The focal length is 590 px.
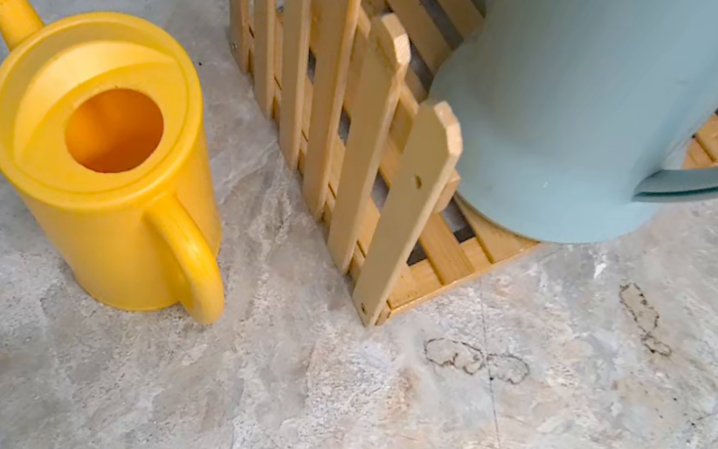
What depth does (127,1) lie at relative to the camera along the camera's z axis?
16.76 inches

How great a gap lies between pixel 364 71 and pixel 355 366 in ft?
0.53

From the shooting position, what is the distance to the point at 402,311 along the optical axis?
0.35 metres

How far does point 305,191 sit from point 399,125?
0.458 ft

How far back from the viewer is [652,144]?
12.03 inches

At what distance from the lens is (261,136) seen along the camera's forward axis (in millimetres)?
392

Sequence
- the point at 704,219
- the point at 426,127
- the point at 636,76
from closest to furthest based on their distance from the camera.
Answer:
the point at 426,127, the point at 636,76, the point at 704,219

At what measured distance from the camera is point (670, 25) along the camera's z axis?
0.26 m

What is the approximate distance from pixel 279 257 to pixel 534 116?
0.15 metres

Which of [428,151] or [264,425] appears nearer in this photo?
[428,151]

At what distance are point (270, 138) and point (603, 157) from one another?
0.632 ft

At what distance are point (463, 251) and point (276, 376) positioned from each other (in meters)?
0.13

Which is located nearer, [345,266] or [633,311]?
[345,266]

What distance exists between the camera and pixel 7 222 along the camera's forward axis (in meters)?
0.34

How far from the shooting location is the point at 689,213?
410 millimetres

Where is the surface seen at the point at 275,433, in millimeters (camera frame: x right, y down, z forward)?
(-47, 108, 310)

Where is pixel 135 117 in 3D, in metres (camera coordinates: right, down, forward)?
(-0.103, -0.045, 0.263)

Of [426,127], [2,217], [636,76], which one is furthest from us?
[2,217]

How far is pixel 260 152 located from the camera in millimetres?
386

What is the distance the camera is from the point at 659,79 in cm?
27.3

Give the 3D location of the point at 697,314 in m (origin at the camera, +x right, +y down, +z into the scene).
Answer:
(0.194, 0.052, 0.381)

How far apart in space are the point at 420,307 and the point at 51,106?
0.22 meters
